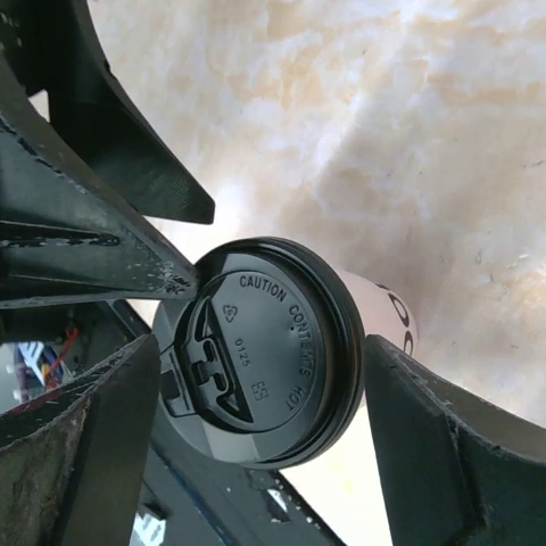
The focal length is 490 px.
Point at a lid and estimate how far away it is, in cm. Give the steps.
Pixel: (262, 340)
Endpoints: (250, 240), (270, 467)
Size in pixels = sqrt((270 - 250)**2 + (467 - 240)**2) = 228 px
Physical size ~ 8.1 cm
Distance from the camera = focal length * physical size / size in pixels = 490 * 8.1 / 228 = 17.4 cm
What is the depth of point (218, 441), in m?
0.178
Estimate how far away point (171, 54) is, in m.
0.388
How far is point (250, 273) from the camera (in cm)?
17.4
